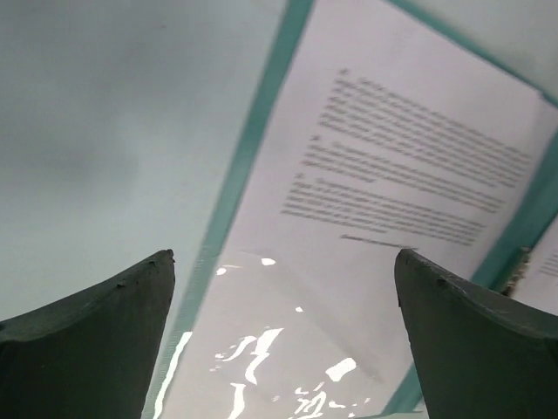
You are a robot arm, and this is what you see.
What's the distance between the printed sheet at 404,166 and the point at 517,308? A rough figure will do.
Answer: 0.15 m.
camera to the printed sheet at 404,166 distance pls
A rough figure will do.
Answer: 0.22 m.
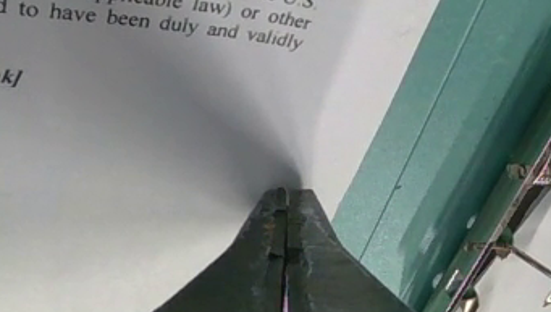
What's the distance between the point at 13,47 and the point at 356,220? A rough figure will do.
Answer: 0.09 m.
camera to the point at 459,240 distance pls
A rough figure will do.
Answer: 0.19 m.
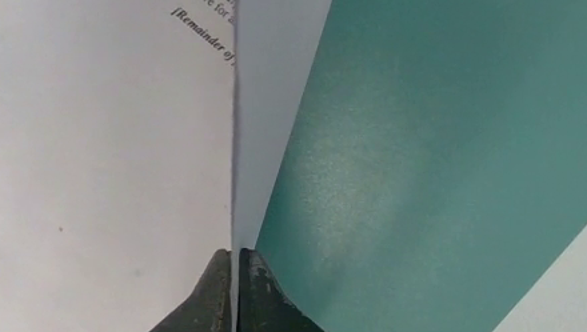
What's the distance between the folder at 499,72 and the point at 251,14? A rough figure will do.
Answer: 0.08 m.
camera to the folder at 499,72 distance pls
A rough figure will do.
Answer: 0.18 m.
